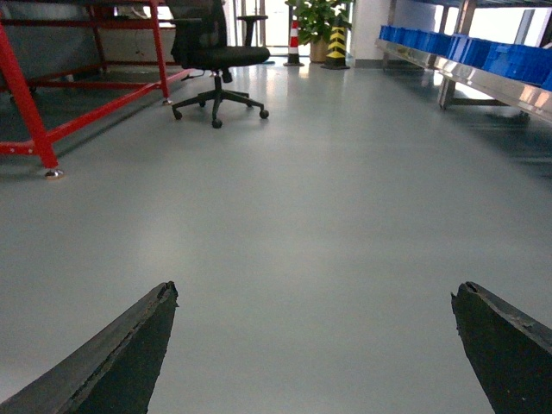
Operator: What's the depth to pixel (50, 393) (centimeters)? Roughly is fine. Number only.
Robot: 6
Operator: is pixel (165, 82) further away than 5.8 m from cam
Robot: Nope.
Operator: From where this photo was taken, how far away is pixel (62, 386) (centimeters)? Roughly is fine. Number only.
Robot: 6
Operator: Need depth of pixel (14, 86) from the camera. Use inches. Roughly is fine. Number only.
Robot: 52
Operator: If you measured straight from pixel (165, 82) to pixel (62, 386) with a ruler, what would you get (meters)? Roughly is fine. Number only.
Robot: 2.88
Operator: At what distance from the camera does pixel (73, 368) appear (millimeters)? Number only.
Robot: 66
